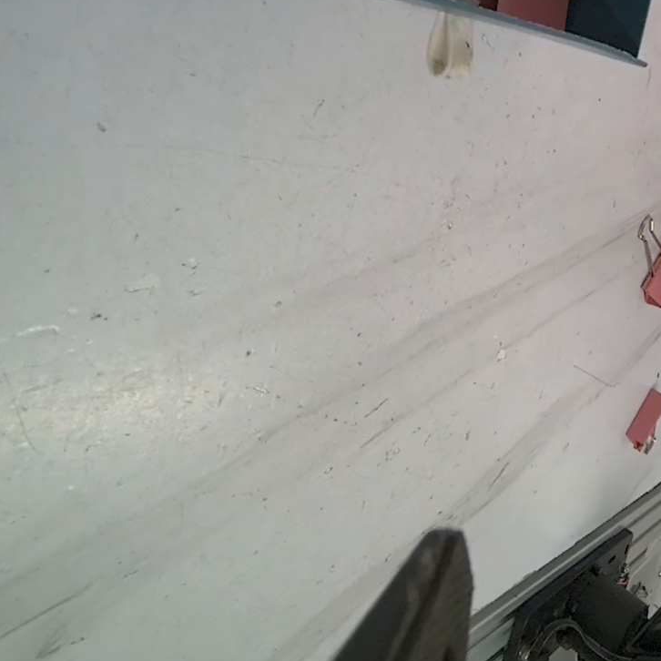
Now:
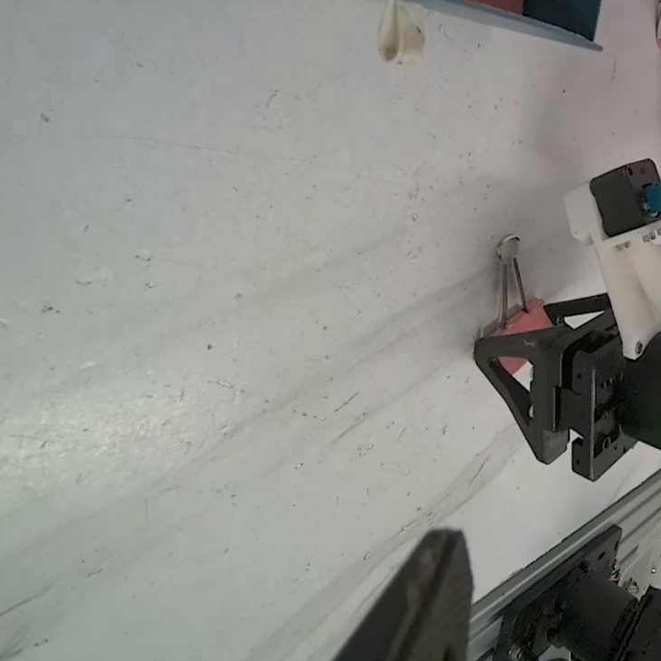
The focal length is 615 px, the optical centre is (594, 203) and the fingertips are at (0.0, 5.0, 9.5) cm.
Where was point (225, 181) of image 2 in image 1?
[271, 190]
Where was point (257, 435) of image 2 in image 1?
[289, 440]
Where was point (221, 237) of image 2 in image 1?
[264, 245]
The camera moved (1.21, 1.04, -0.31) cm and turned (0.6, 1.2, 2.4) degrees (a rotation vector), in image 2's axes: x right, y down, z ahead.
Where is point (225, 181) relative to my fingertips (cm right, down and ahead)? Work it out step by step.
Same point in image 1: (271, 190)
Lens distortion: small
Corrected for the turn = (271, 190) rotated by (-0.6, -1.2, -2.4) degrees = (254, 210)
Parallax in x = 254 − 225 = 29 px
Pixels from centre = 254 − 594 = -340 px
Depth = (focal length × move right − pixels from centre × move ahead) / parallax = (615 × 1.21 − (-340) × (-0.31)) / 29 = (744.15 − 105.4) / 29 = 638.75 / 29 = 22.0 cm
Right of the camera = (x − centre x) × depth / focal length = (225 − 594) × 22.0 / 615 = -13.2 cm
Down from the camera = (y − centre y) × depth / focal length = (181 − 203) × 22.0 / 615 = -0.8 cm
From the fingertips = (right, down, depth) − fingertips = (-13.2, -0.8, 22.0) − (0.0, 5.0, 9.5) = (-13.2, -5.8, 12.5) cm
Is that point where the fingertips would close? no
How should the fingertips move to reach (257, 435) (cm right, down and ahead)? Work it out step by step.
Same point in image 1: (289, 440)
Lens distortion: small
Corrected for the turn = (289, 440) rotated by (-0.6, -1.2, -2.4) degrees = (282, 463)
Parallax in y = 463 − 435 = 28 px
Pixels from centre = 463 − 203 = 260 px
Depth = (focal length × move down − pixels from centre × move ahead) / parallax = (615 × 1.04 − 260 × (-0.31)) / 28 = (639.6 − (-80.6)) / 28 = 720.2 / 28 = 25.7 cm
Right of the camera ≈ -14.1 cm
Down from the camera ≈ 9.2 cm
From the fingertips = (right, down, depth) − fingertips = (-14.1, 9.2, 25.7) − (0.0, 5.0, 9.5) = (-14.1, 4.2, 16.2) cm
Is that point where the fingertips would close? no
